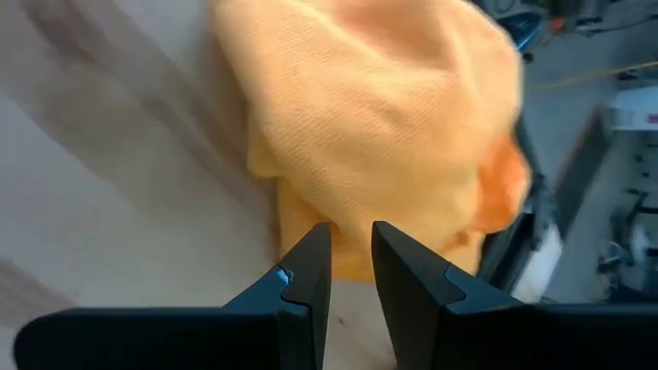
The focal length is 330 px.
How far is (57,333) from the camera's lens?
3.3 cm

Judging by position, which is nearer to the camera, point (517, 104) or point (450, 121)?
point (450, 121)

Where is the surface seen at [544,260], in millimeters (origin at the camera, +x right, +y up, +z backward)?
(271, -96, -415)

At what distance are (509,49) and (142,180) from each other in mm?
226

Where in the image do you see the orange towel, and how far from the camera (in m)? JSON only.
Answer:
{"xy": [380, 123], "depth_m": 0.153}

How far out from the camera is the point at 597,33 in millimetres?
2710

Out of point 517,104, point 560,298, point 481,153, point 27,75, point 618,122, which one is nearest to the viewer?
point 27,75

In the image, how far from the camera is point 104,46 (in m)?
0.14

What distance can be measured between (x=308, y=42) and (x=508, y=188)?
19.2 centimetres

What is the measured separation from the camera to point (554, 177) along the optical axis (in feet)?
8.21

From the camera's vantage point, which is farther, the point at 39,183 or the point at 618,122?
the point at 618,122

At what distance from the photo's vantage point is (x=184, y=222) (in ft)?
0.56

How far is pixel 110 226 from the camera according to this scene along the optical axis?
0.15m

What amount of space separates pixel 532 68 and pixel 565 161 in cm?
88.5

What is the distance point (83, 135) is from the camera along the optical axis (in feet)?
0.47

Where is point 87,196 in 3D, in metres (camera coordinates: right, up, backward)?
(-0.105, -0.006, -0.146)

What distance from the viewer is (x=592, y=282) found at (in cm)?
314.2

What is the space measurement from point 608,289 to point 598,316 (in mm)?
4502
